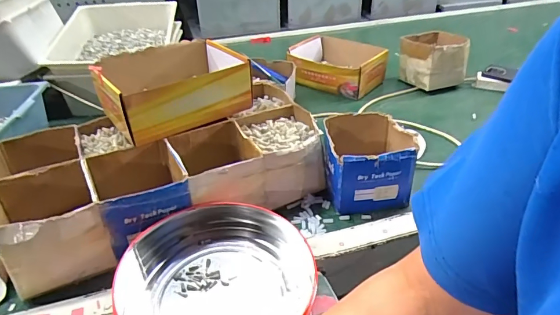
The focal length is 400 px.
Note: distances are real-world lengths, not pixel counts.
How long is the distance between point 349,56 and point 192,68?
24.66 inches

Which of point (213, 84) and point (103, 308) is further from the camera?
point (213, 84)

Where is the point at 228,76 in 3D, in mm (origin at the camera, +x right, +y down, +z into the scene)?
(-87, -136, 673)

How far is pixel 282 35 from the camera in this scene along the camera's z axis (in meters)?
1.520

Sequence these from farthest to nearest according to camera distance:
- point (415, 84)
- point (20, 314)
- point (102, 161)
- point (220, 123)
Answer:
point (415, 84) → point (220, 123) → point (102, 161) → point (20, 314)

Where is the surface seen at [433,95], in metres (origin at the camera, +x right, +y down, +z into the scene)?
(0.404, -0.163, 1.057)

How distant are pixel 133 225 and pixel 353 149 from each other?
1.360ft

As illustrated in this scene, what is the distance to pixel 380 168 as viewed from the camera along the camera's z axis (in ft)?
2.066

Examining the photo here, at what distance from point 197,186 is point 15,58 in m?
0.616

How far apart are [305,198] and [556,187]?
536 mm

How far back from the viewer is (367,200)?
0.668 meters

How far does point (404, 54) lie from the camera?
3.508ft

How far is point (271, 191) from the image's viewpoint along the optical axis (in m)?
0.666

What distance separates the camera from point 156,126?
66.9cm

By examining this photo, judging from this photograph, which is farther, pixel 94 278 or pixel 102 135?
pixel 102 135

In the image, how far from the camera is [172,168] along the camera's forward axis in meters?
0.660

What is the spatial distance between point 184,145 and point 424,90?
682 mm

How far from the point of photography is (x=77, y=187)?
633mm

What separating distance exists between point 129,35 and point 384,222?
36.44 inches

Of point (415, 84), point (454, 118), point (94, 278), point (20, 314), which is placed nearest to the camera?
point (20, 314)

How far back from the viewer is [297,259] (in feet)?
1.844

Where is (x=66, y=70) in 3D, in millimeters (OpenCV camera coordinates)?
(-498, -202, 937)

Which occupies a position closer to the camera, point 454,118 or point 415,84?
point 454,118
